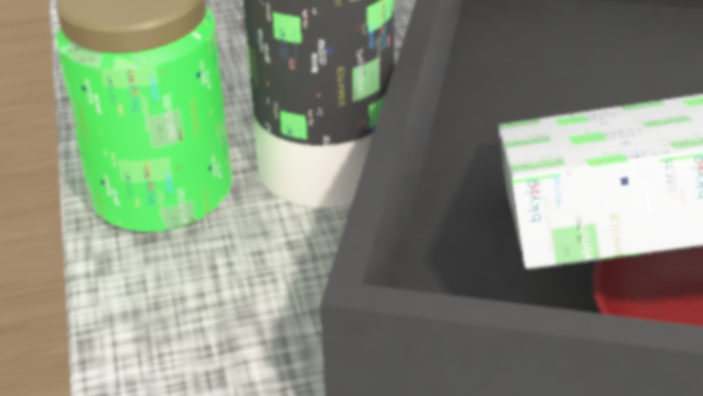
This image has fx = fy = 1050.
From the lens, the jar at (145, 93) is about 49 centimeters away.
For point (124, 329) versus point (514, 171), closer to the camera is point (514, 171).
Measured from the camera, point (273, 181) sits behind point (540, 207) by 16 centimeters.
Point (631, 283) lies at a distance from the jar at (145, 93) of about 24 centimeters.
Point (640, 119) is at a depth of 49 centimeters.
